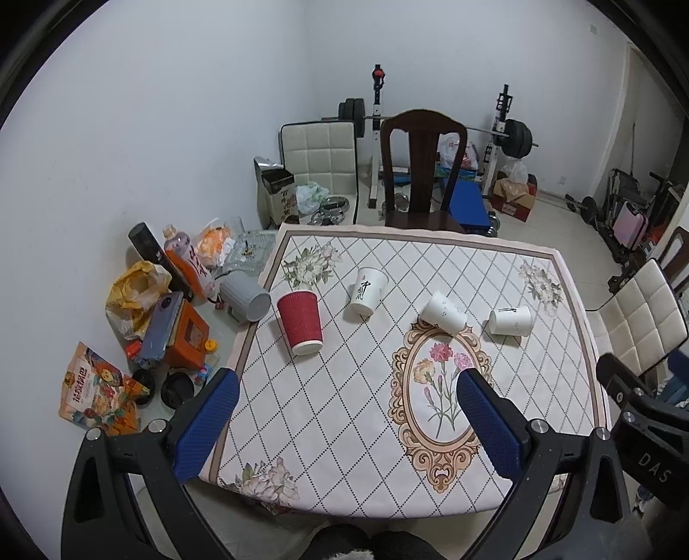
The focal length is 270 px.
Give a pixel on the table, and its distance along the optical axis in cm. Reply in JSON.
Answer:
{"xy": [327, 431], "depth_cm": 43.1}

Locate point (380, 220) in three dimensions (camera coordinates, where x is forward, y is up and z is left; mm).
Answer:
(1898, 525, -250)

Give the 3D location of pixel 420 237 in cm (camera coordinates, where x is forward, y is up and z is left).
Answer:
(72.2, 15.4, -21.0)

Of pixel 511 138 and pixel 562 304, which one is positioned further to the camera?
pixel 511 138

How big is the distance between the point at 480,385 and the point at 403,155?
96.97 inches

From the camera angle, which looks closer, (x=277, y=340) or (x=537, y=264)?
(x=277, y=340)

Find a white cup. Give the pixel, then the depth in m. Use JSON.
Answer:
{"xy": [443, 313], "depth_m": 0.502}

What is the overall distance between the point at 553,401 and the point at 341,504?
48.1 centimetres

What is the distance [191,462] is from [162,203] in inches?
28.23

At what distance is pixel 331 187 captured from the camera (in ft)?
4.548

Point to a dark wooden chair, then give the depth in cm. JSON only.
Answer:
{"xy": [420, 172], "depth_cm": 116.1}

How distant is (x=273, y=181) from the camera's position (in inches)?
40.65

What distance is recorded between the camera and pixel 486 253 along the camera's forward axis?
674mm

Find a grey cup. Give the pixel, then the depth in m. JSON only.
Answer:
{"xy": [245, 297], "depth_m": 0.530}

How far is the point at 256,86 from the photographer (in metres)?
0.857

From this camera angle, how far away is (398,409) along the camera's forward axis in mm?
450

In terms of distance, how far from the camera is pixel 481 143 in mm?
1903

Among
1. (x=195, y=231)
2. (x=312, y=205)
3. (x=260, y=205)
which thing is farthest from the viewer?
(x=312, y=205)

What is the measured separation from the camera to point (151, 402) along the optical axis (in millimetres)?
456

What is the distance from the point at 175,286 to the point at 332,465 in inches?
21.21

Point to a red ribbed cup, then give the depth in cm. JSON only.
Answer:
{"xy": [300, 323], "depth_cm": 49.6}

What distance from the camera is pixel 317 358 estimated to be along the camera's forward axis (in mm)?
522
